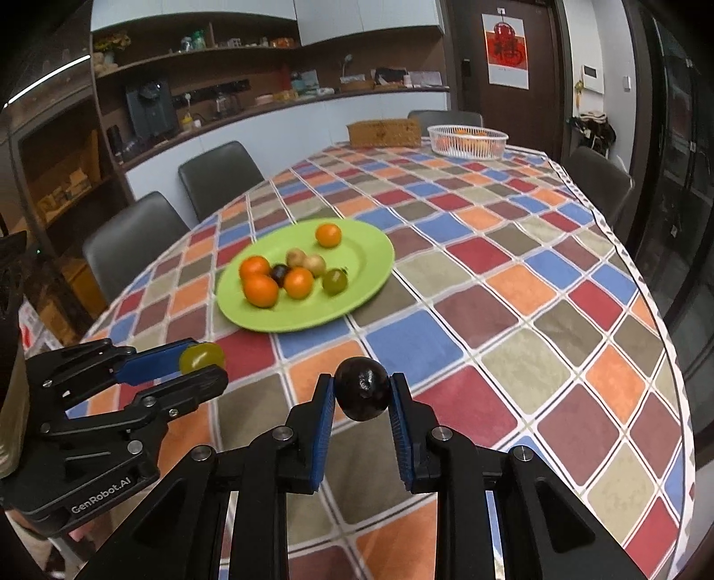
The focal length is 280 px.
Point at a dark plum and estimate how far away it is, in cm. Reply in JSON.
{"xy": [361, 388], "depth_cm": 10.5}
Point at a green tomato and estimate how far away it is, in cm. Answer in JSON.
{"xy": [201, 355], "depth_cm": 12.9}
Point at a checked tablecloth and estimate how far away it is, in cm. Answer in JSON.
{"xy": [512, 285], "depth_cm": 27.4}
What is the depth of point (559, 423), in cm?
15.9
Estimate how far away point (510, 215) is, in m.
0.396
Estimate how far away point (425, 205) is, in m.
0.438
